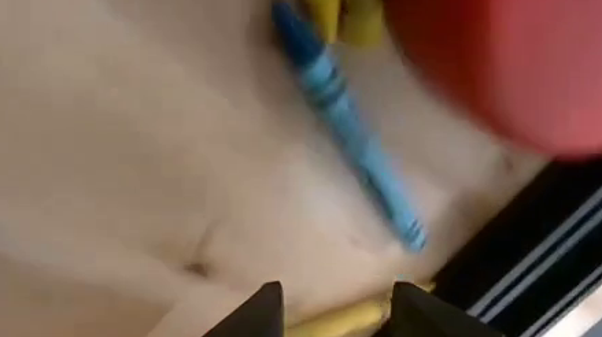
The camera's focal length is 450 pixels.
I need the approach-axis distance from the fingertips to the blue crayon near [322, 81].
Approximately 14 millimetres
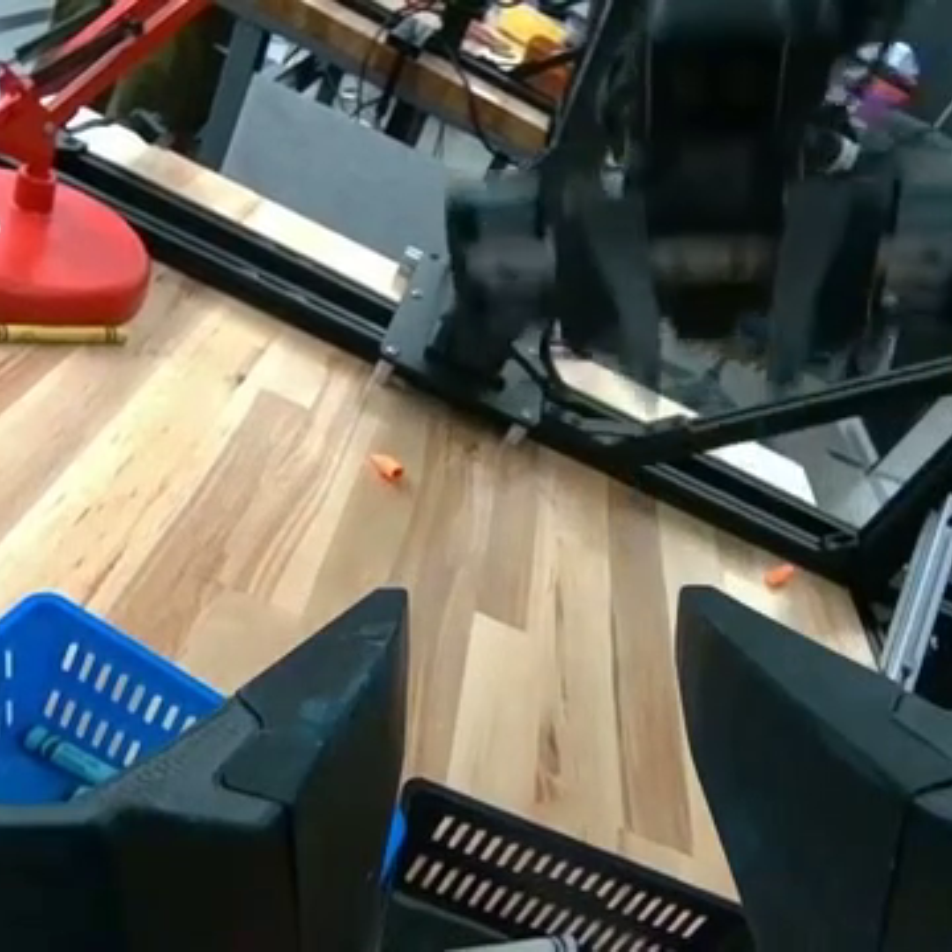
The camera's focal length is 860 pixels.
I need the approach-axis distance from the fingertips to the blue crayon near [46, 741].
Approximately 164 millimetres
